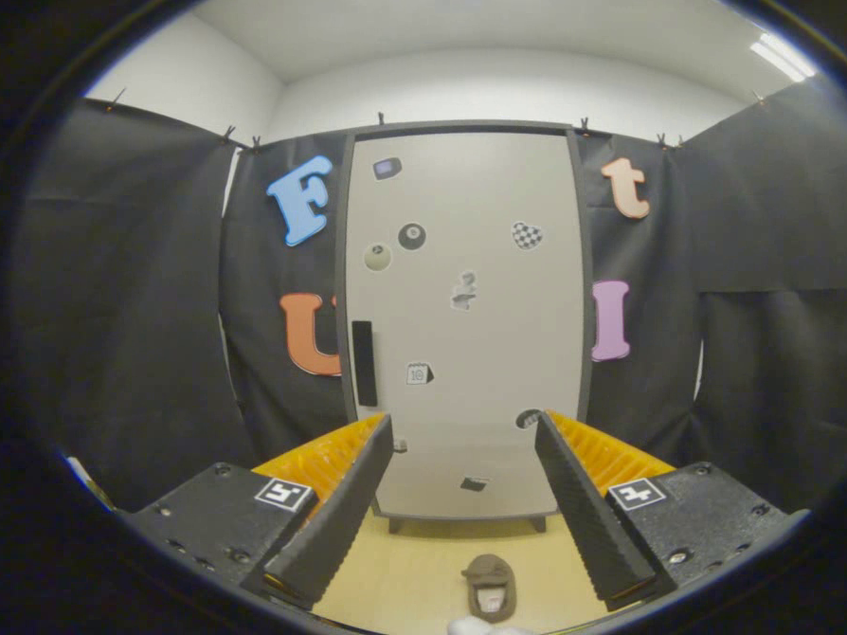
<question>distance camera the shut cabinet
I need it in cm.</question>
<answer>45.1cm.</answer>
<question>In the real world, how wide is the shut cabinet? I need it in cm.</question>
<answer>36.4cm.</answer>
<question>Checking: how far is the black handle from my camera right now? I need it in cm.</question>
<answer>44.2cm.</answer>
